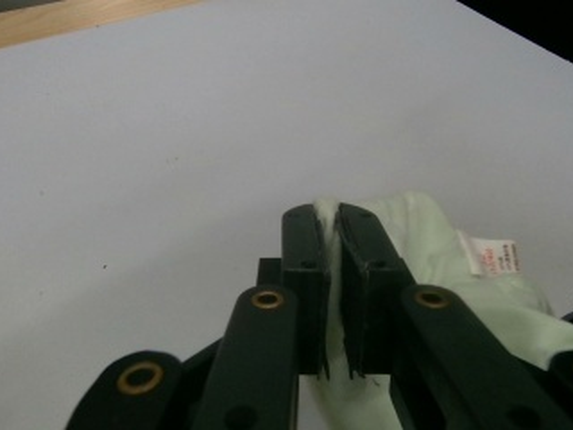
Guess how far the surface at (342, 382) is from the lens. 0.095 m
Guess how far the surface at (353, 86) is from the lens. 0.336 m
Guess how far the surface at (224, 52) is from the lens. 0.340 m
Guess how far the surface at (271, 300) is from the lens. 0.073 m
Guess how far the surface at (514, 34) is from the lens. 0.444 m
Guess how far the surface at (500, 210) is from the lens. 0.272 m
